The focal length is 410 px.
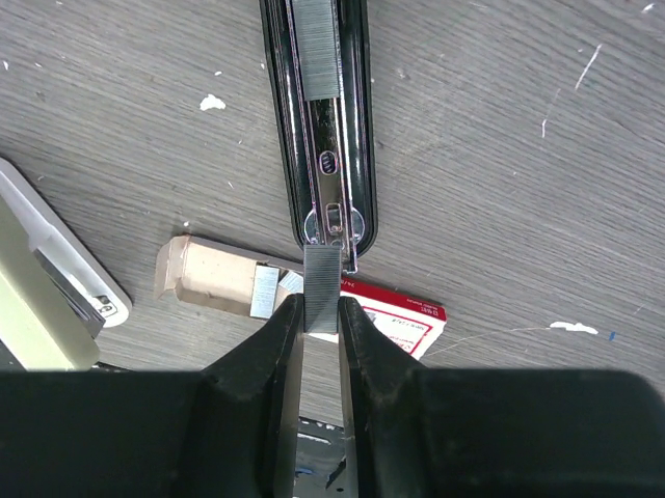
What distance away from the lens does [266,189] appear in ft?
0.639

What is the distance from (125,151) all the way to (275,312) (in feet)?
0.391

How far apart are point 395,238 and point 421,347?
0.070 meters

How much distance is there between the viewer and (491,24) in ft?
0.506

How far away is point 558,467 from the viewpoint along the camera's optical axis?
1.16 inches

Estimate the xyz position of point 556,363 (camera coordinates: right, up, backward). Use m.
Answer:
(0.149, -0.071, -0.263)

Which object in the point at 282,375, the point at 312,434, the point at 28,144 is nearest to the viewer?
the point at 282,375

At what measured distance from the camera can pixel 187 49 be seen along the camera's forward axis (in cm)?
16.0

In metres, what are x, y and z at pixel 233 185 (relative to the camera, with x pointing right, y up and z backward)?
(-0.044, 0.033, -0.193)

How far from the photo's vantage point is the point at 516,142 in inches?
7.10

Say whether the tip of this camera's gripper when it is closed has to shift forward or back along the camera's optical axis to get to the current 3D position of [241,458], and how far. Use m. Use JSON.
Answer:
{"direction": "back", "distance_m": 0.095}

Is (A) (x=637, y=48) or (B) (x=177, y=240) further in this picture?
(B) (x=177, y=240)

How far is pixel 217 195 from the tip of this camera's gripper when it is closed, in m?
0.083

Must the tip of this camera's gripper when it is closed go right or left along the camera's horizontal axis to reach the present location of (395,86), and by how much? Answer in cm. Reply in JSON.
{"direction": "right", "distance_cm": 3.0}

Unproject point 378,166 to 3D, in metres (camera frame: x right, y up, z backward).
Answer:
(0.024, 0.040, -0.187)

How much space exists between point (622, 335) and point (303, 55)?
24.9cm

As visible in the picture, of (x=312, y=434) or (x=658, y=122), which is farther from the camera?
(x=312, y=434)

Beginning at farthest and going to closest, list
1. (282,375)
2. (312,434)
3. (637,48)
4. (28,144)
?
(312,434) → (28,144) → (637,48) → (282,375)

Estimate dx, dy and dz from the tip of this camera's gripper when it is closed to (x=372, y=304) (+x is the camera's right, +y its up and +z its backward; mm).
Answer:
(26, -9, -69)

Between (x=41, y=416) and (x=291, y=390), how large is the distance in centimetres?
6.0

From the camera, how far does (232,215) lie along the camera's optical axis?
0.665ft

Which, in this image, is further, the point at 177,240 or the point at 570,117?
the point at 177,240

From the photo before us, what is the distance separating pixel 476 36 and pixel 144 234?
17.7cm

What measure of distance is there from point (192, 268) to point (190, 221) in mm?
27

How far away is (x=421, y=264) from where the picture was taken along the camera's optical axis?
8.60 inches

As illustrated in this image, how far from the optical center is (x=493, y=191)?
0.636 feet

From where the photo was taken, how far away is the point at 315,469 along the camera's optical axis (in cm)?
33.4
